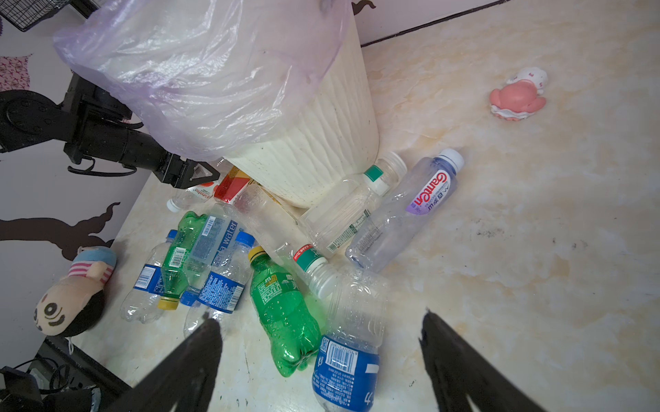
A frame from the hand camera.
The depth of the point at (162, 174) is 41.1 centimetres.
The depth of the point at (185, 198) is 58.0 centimetres.
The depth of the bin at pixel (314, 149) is 27.3 centimetres.
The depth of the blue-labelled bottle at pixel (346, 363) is 22.5 centimetres.
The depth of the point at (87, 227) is 63.5 centimetres.
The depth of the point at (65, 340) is 52.2 centimetres.
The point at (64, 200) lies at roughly 59.4 centimetres from the camera.
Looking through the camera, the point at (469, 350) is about 7.5 centimetres away.
